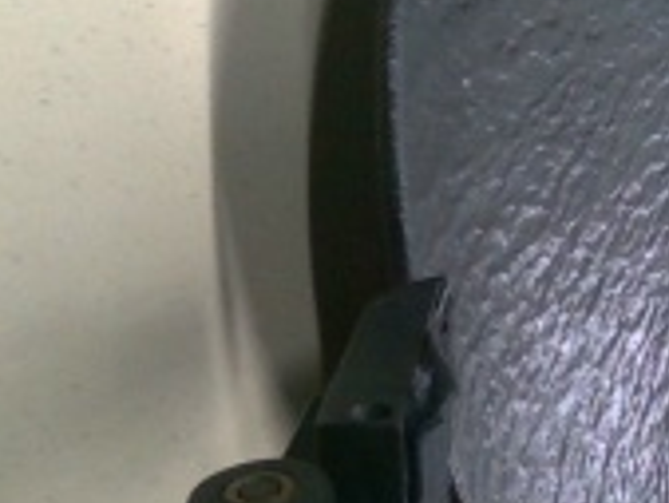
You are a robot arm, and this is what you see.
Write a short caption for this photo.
Black gripper at the edge of a shiny grey textured object
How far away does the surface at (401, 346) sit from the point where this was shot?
about 0.086m
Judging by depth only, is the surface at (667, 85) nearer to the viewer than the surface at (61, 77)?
no
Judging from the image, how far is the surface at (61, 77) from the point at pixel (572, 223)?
about 0.117m
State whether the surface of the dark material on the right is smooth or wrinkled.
Wrinkled and textured
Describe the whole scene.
A close-up view shows a pale, lightly speckled surface on the left and a dark grey, shiny, wrinkled material with a dark edge on the right. A black gripper part reaches in from the bottom, touching or overlapping the edge of the dark material. Soft shadows fall across the pale surface.
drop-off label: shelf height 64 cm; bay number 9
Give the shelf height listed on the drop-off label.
64 cm
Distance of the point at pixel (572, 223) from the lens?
about 0.190m
